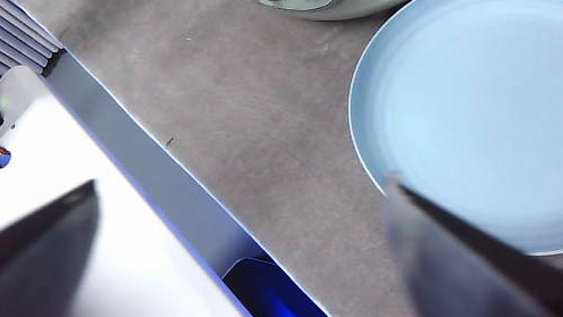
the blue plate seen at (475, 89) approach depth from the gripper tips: 8.7 in
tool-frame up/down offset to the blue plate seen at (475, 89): 2.2 in down
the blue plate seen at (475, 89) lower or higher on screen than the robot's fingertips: higher
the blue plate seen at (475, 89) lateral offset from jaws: 6.4 in right
